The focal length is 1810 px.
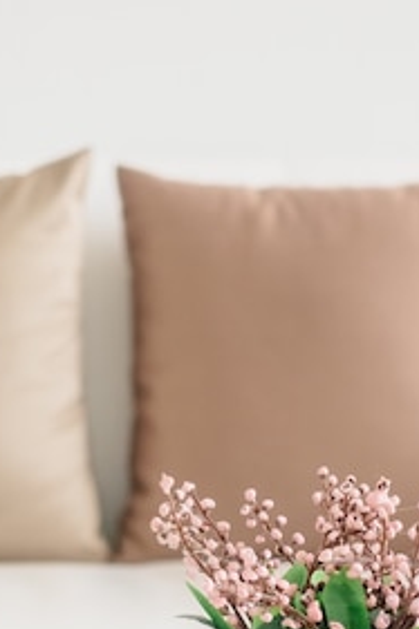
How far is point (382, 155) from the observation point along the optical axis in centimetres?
311

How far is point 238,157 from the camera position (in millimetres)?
3090

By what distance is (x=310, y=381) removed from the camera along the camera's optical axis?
2485 millimetres

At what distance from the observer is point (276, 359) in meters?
2.50

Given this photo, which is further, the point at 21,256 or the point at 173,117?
the point at 173,117

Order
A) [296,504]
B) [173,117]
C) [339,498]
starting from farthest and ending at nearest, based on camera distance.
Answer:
[173,117] > [296,504] > [339,498]

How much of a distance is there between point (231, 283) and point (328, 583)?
1398 mm

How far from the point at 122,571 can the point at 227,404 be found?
276mm

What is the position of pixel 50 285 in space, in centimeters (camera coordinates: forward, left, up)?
(259, 23, 4)

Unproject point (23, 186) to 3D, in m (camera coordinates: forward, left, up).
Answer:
(2.63, 0.27, 0.18)

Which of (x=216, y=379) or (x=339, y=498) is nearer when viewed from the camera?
(x=339, y=498)

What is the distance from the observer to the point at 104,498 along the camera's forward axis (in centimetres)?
268

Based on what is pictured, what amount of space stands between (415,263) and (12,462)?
0.63 metres

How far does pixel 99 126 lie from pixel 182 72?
0.56 feet

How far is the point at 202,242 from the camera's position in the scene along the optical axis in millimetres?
2587

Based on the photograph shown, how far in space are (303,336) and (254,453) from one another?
176 millimetres

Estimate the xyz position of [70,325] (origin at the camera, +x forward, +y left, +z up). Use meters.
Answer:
(2.61, 0.20, -0.02)

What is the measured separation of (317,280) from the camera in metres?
2.53

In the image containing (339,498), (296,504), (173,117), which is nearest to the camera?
(339,498)

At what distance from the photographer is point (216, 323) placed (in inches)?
99.7

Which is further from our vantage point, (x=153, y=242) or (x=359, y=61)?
(x=359, y=61)

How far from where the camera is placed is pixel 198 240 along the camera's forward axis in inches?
102

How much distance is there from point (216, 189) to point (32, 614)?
815 mm
